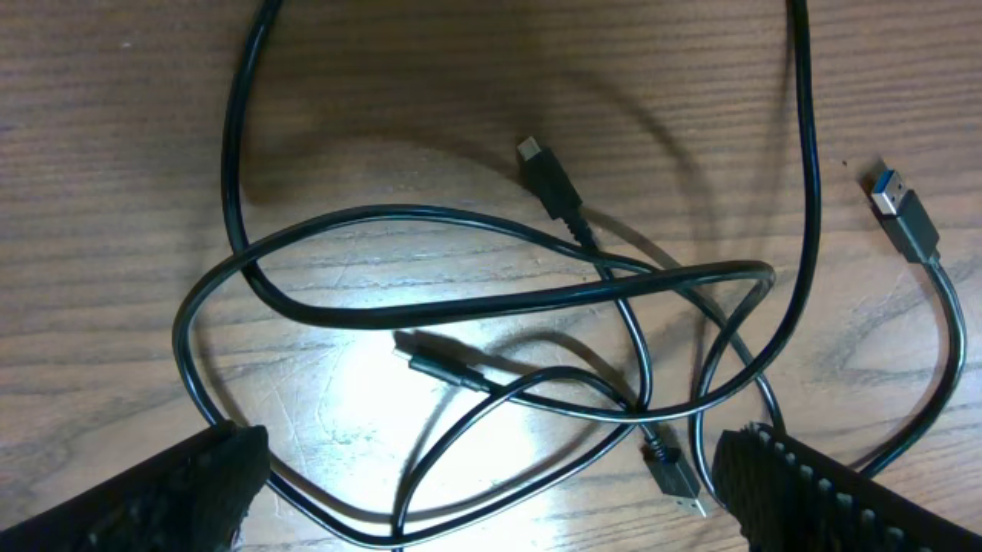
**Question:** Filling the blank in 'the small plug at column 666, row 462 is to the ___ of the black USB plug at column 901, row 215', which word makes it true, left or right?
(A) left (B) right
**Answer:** (A) left

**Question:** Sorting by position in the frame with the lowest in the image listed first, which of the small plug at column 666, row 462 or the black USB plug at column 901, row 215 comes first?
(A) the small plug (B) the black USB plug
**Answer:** (A) the small plug

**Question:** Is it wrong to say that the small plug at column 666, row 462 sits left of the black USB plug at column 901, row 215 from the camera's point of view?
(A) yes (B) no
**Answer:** (B) no

